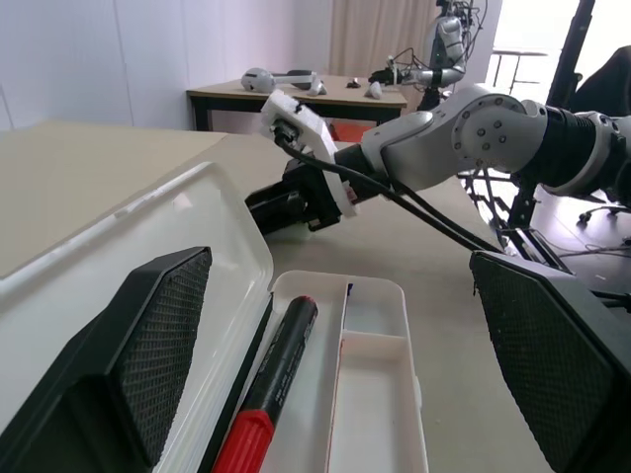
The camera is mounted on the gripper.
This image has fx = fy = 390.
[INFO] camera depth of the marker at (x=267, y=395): 19cm.
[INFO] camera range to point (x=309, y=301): 26cm.
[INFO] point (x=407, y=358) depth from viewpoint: 22cm.
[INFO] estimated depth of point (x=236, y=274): 24cm.
